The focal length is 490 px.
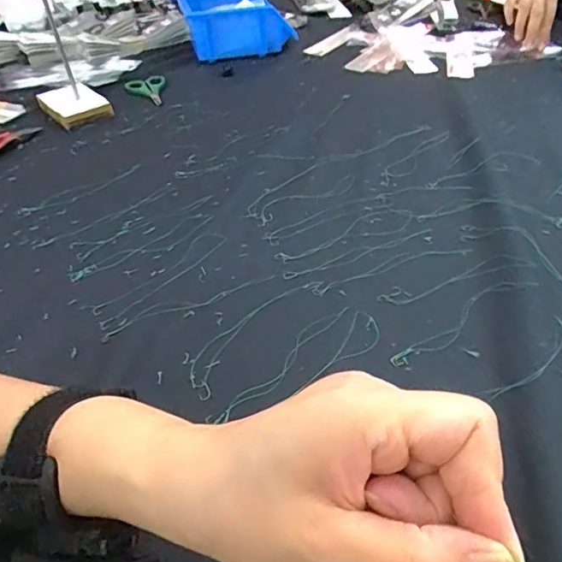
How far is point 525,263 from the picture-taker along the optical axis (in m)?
0.427

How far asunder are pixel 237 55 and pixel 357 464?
0.823 metres

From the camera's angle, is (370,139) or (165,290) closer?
(165,290)

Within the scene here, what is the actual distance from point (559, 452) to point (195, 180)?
44.0 centimetres

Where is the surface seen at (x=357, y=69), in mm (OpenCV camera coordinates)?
(128, -350, 821)

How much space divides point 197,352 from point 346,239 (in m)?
0.187

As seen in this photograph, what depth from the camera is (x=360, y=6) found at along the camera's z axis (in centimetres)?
104.1

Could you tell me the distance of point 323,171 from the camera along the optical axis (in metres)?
0.581

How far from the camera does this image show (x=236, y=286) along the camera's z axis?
0.438 metres

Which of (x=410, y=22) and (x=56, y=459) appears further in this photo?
(x=410, y=22)

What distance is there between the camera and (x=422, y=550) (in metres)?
0.139

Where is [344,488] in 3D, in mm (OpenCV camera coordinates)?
(20, 65, 154)

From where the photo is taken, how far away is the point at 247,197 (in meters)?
0.536

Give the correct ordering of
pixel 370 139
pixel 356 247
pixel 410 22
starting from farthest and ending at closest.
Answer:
1. pixel 410 22
2. pixel 370 139
3. pixel 356 247

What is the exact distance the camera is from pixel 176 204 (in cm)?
53.3

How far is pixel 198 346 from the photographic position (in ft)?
1.277

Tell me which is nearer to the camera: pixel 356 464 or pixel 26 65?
pixel 356 464

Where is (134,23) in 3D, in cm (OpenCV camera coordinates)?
(-26.9, -47.4, 92.4)

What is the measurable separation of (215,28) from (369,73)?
26.8 centimetres

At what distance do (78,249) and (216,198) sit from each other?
0.150m

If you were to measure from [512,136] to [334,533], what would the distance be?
23.39 inches

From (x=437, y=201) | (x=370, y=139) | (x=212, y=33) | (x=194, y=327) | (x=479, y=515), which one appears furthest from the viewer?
(x=212, y=33)

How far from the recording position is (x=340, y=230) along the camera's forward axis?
49.1 cm
